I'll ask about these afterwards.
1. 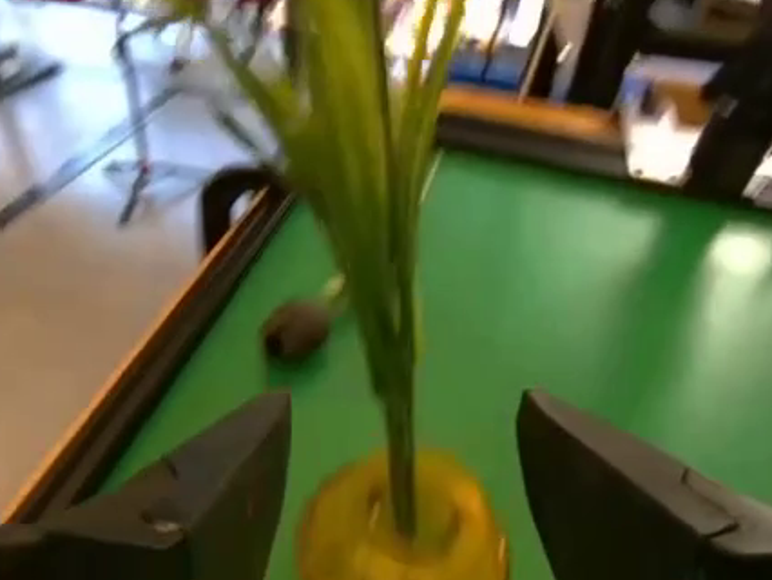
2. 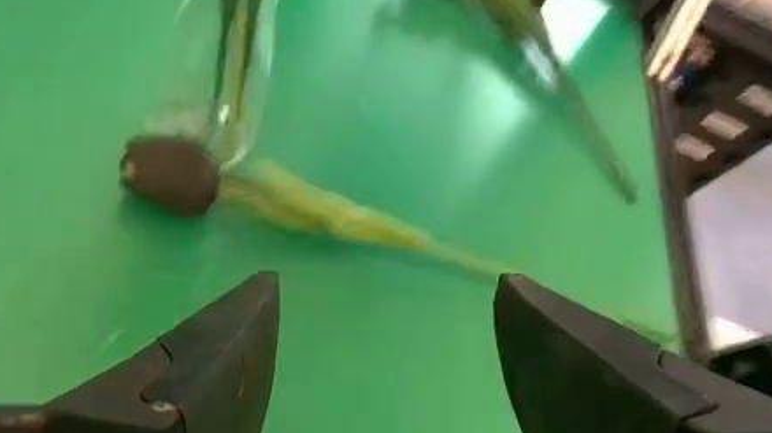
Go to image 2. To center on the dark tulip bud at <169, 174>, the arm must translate left.
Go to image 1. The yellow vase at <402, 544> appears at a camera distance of 18.7 centimeters.
